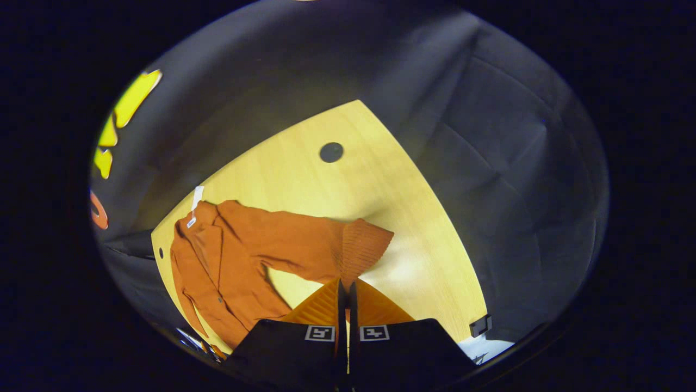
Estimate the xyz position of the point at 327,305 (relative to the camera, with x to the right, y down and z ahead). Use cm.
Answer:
(-1.4, 7.7, 9.4)

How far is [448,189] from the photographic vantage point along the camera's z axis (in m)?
0.715

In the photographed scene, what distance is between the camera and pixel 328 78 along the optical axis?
288mm

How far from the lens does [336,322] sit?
74 mm

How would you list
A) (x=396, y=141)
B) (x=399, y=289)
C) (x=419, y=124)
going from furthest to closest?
(x=419, y=124) → (x=396, y=141) → (x=399, y=289)

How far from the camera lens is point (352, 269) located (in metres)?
0.140

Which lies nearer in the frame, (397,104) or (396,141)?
(396,141)

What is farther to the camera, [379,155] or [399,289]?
[379,155]

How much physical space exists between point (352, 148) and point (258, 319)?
19.87 inches

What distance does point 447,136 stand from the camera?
54.0 centimetres

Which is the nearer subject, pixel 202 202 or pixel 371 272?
pixel 371 272

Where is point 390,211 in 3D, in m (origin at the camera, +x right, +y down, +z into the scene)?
(0.077, 0.023, 0.317)

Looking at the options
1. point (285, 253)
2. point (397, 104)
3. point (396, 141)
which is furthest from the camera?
point (397, 104)

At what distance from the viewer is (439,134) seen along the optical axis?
22.34 inches

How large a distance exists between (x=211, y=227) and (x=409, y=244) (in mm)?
468

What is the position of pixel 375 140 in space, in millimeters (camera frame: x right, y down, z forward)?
(60, -156, 379)

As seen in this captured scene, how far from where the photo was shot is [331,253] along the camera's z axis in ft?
1.006

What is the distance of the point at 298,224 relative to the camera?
1.092 feet

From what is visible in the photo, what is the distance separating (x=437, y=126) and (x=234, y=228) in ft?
2.457

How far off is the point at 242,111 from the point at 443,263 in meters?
0.519

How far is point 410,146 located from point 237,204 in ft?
2.286

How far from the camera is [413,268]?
0.276 meters

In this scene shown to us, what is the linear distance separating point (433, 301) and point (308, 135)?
504 millimetres
